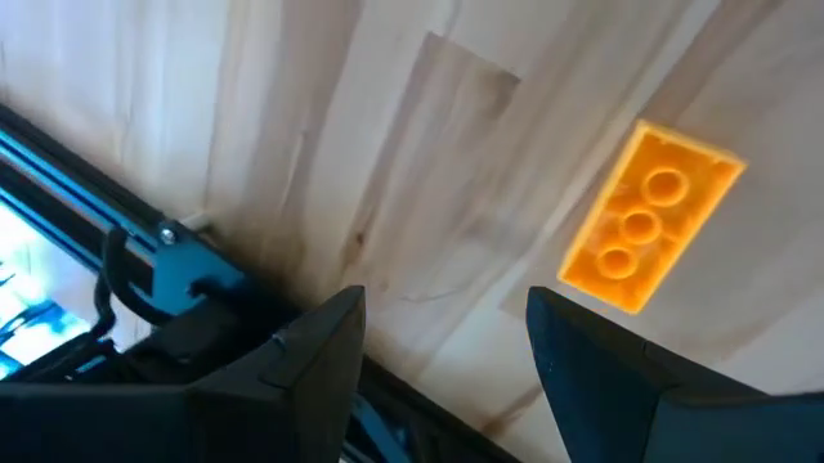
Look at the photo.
To keep clear of the orange-yellow brick at pixel (652, 220), which way should the gripper head, left or right, from the camera's view?
=> left
If the black frame rail at pixel (142, 245) were turned to face the orange-yellow brick at pixel (652, 220), would it be facing to the left or right in the photo?
=> right
